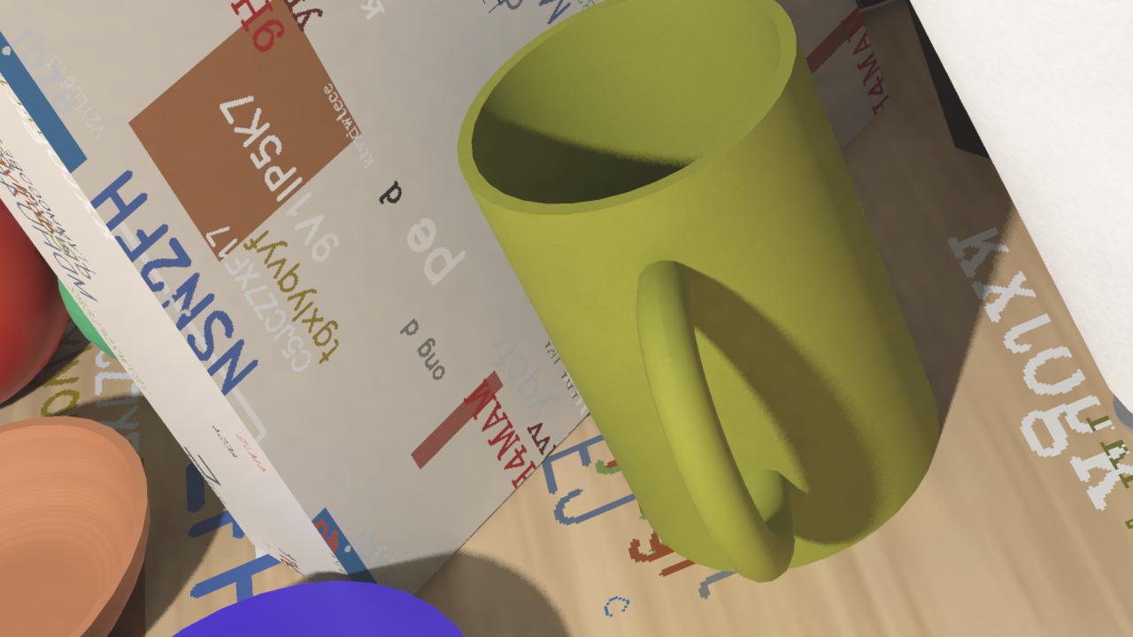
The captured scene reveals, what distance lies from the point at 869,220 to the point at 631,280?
0.14 metres

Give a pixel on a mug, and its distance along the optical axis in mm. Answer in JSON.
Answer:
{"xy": [714, 258], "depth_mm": 372}

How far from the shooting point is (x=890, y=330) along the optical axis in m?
0.41

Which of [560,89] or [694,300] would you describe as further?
[560,89]

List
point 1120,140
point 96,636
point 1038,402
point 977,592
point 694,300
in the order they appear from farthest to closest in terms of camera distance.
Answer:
1. point 96,636
2. point 1038,402
3. point 977,592
4. point 694,300
5. point 1120,140

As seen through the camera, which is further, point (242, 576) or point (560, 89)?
point (242, 576)

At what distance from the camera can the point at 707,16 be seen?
0.41m

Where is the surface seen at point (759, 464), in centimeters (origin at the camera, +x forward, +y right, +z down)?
(40.5, 3.8, 2.9)

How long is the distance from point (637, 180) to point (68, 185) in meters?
0.12

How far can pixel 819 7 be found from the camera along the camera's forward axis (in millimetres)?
499

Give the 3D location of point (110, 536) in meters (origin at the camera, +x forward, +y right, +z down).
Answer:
(0.509, -0.114, 0.054)

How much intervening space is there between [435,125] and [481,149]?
3.1cm

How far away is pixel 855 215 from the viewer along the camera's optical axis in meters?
0.40

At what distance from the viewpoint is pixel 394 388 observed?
0.44 metres

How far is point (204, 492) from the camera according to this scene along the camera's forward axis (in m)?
0.52

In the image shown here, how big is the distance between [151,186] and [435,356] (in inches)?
3.33

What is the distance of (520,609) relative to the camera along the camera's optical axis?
1.465ft

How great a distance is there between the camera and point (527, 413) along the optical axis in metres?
0.47
